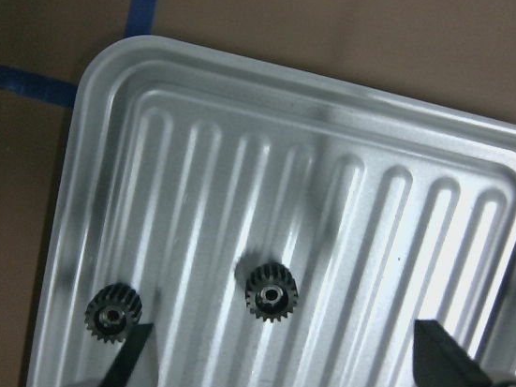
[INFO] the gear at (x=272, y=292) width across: 0.8 inches
